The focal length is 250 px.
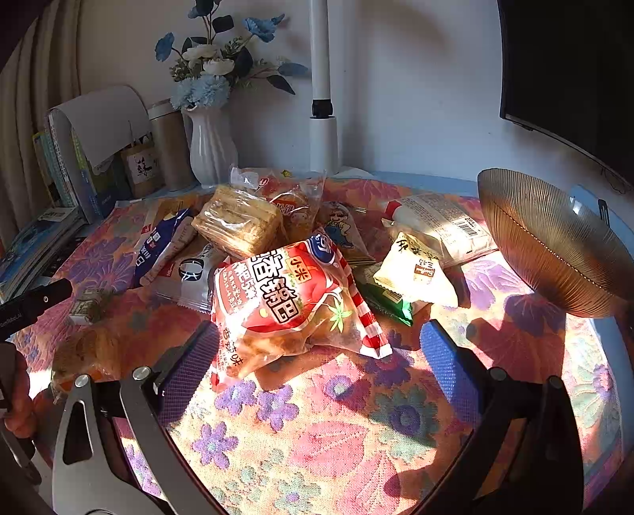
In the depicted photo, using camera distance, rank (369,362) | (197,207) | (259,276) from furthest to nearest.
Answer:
(197,207)
(369,362)
(259,276)

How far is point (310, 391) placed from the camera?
5.64 inches

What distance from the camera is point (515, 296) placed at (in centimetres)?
18.5

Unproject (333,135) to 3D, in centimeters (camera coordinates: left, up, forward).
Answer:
(-2.7, 20.0, 36.8)

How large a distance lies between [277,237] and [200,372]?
0.106 m

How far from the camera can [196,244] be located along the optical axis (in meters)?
0.231

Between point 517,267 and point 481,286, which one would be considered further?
point 481,286

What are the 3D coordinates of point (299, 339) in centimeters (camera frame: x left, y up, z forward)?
(1.0, -4.7, 13.5)

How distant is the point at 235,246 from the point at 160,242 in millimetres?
116

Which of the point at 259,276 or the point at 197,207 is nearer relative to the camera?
the point at 259,276

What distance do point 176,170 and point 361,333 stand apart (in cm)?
47.6

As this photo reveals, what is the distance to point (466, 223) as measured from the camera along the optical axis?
0.818 ft

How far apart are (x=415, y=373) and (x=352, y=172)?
0.355 m

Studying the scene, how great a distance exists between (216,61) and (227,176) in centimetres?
22.3

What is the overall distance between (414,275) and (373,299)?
0.121ft

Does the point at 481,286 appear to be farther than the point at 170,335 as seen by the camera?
Yes

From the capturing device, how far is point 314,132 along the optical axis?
0.362 m

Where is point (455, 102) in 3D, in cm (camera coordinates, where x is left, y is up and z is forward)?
(-26.8, 30.0, 34.8)

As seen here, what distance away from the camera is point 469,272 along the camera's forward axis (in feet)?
0.722

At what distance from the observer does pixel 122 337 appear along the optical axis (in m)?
0.169

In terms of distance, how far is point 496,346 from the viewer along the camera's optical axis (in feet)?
0.491

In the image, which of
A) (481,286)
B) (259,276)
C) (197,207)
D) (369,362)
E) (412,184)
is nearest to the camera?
(259,276)

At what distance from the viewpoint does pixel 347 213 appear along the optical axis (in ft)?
0.764
